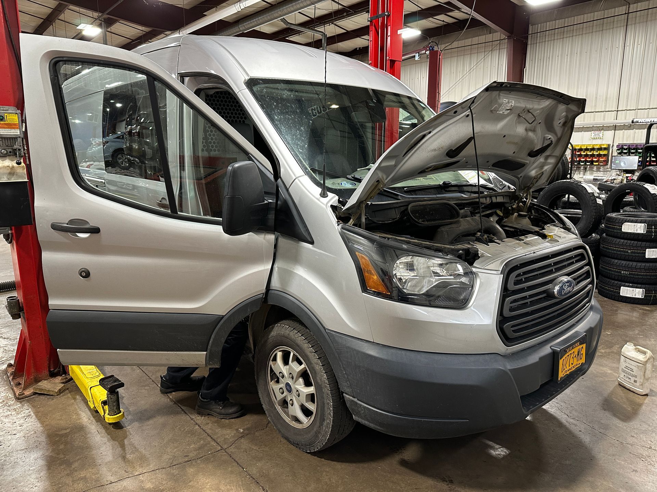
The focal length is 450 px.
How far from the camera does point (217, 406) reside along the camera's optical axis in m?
2.49

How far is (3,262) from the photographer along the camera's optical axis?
21.7 feet

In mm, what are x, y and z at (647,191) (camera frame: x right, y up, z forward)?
(3711, 635, 5273)

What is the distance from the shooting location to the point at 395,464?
6.99 ft

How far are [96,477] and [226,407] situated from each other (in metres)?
0.68

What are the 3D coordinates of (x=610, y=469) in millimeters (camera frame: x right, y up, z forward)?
(1323, -1051, 2127)

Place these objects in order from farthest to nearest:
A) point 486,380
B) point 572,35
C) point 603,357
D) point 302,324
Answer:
point 572,35
point 603,357
point 302,324
point 486,380

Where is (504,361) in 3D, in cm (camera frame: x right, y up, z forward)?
(66, -44, 171)

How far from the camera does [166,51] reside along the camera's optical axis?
8.71ft

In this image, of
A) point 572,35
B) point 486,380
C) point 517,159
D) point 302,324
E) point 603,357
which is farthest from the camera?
point 572,35

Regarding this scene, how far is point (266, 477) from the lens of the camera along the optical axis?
6.66ft

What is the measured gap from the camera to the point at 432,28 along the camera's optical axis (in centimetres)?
1239

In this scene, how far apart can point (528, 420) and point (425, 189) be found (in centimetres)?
141

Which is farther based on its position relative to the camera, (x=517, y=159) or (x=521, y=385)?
(x=517, y=159)

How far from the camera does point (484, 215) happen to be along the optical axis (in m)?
2.50

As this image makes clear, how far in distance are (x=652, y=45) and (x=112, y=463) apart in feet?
39.2

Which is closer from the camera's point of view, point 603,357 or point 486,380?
point 486,380

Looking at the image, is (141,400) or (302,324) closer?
(302,324)

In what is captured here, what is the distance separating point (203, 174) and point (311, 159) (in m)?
0.50

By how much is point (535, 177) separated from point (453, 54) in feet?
37.5

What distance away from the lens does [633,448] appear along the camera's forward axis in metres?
2.30

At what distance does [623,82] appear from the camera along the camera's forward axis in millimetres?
10125

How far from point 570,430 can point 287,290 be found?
1.74 meters
